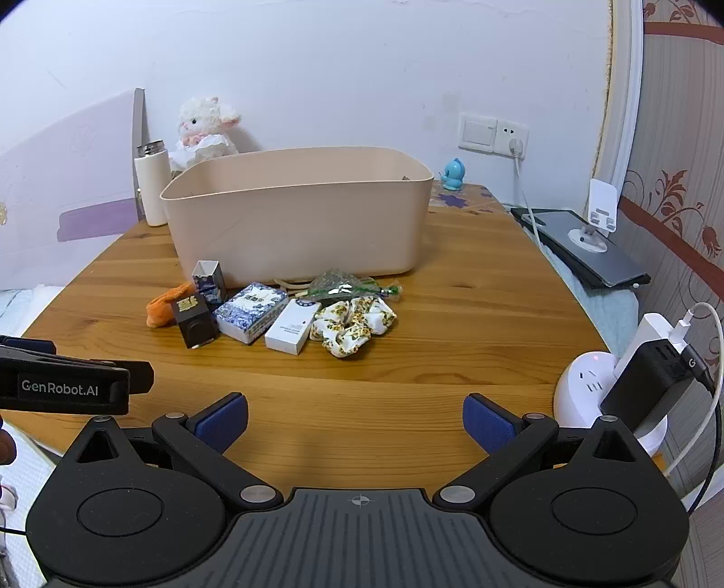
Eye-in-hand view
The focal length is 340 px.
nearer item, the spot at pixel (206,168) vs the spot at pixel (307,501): The spot at pixel (307,501).
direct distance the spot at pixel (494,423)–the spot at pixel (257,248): 28.2 centimeters.
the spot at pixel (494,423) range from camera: 10.4 centimeters.
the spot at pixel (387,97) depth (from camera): 62.8 centimeters.
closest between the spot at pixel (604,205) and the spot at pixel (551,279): The spot at pixel (551,279).
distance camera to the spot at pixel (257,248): 32.0 centimeters.
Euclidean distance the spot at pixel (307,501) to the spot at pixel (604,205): 72.9 centimeters.
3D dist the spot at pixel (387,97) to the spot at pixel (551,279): 52.6 centimeters.
